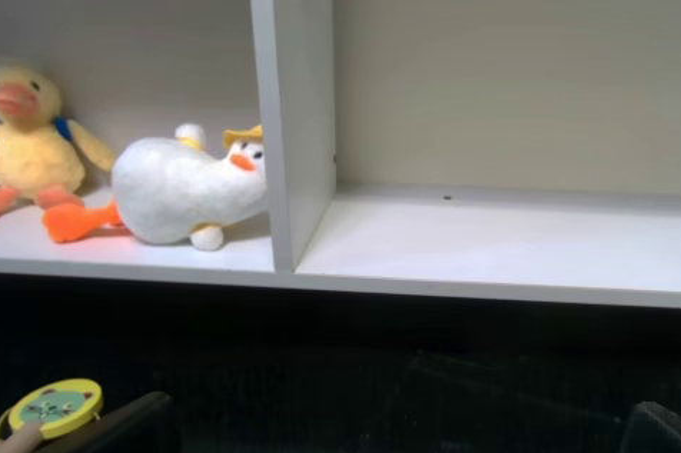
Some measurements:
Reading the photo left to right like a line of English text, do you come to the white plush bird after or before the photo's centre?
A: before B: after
A
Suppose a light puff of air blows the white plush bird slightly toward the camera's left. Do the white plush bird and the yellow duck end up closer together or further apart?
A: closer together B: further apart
A
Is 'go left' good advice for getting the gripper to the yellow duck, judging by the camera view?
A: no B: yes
B
